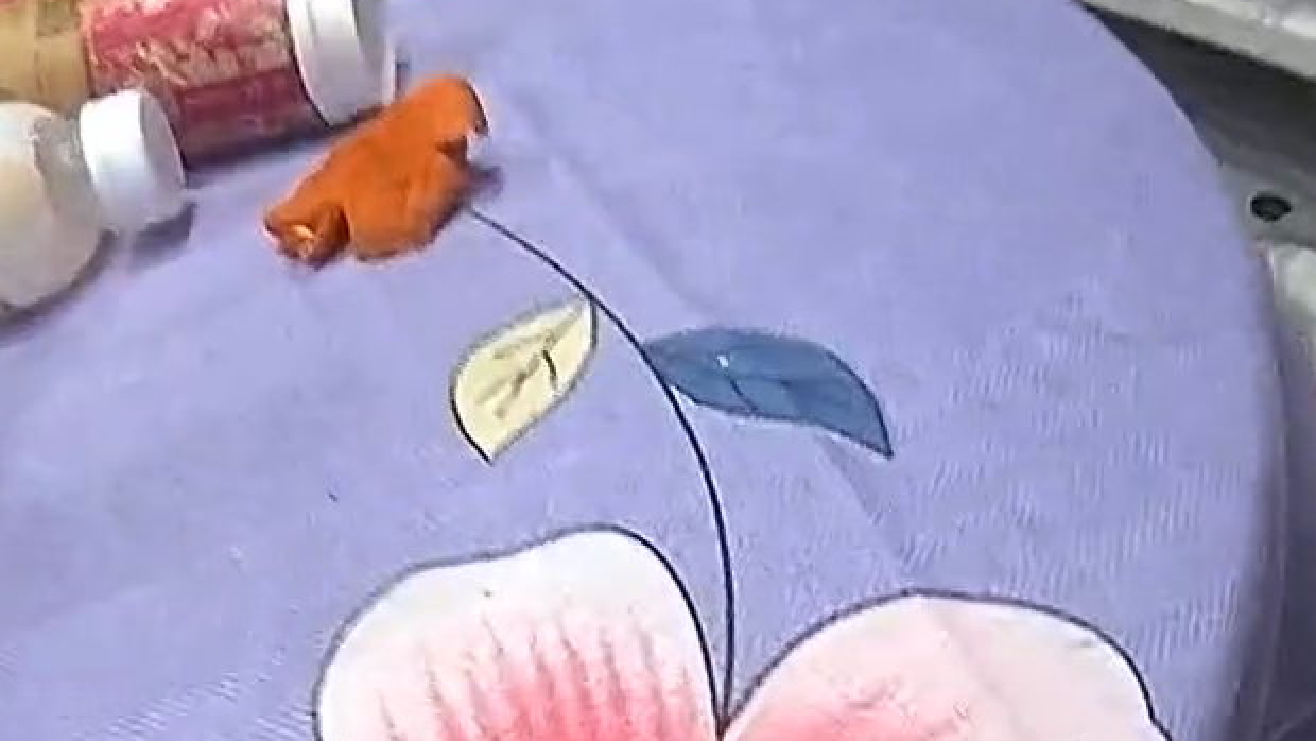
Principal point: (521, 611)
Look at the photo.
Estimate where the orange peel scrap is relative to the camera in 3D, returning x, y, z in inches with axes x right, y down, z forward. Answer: -1.5, -3.8, 12.6
